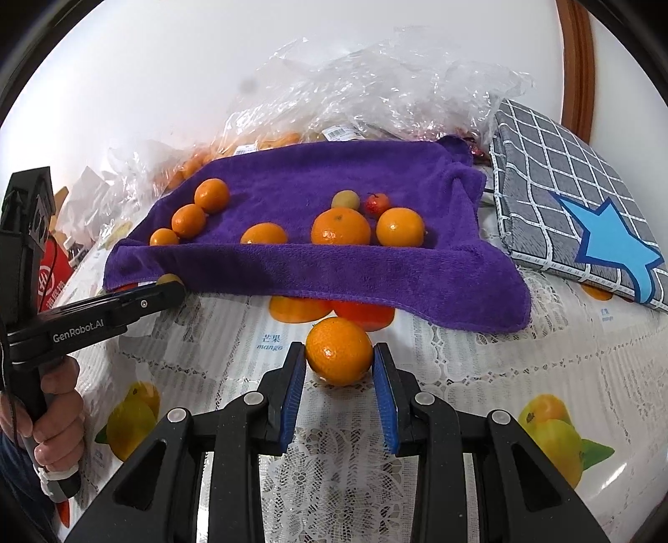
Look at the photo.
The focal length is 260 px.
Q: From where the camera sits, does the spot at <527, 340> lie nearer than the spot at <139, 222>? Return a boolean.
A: true
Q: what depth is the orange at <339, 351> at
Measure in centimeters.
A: Approximately 10.7 centimetres.
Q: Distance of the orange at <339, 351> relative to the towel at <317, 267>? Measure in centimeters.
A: Roughly 5.9 centimetres.
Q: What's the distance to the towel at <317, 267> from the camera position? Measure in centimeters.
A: I'd estimate 15.1 centimetres.
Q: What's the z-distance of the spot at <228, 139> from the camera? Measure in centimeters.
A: Somewhere near 37.8 centimetres.
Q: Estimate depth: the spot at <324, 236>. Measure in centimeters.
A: Approximately 16.6 centimetres.
